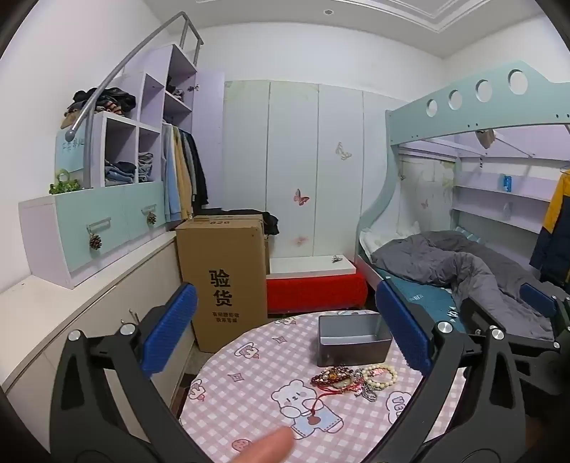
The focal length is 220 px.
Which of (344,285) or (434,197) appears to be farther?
(434,197)

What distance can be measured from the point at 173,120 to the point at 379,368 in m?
1.857

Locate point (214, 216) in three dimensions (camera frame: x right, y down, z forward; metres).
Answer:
(-0.415, -0.086, 1.263)

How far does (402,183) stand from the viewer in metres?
1.726

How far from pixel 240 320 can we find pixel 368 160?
152.6cm

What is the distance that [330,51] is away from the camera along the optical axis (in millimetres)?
1426

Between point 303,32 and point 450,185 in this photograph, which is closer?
point 303,32

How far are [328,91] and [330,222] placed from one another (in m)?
1.090

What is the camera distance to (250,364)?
1.244 ft

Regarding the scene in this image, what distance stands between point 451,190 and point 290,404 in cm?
235.2

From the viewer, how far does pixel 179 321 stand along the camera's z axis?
0.092 meters

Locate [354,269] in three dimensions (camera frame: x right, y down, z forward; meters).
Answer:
(0.510, 0.285, 1.554)

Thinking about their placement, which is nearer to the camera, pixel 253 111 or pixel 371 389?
pixel 371 389

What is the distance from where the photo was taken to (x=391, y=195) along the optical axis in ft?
5.669

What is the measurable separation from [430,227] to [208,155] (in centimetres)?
209.7

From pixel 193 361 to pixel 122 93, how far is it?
1475 mm

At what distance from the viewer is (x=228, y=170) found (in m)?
1.618

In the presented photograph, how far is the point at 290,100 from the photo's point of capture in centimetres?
151.9

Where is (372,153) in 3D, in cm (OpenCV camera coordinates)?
(73.0, -64.3, 165.6)

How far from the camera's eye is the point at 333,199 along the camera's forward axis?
1.735 m

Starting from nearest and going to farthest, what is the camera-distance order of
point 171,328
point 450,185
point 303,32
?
point 171,328
point 303,32
point 450,185

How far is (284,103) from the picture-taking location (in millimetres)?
1521

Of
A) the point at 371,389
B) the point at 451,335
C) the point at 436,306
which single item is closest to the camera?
the point at 451,335
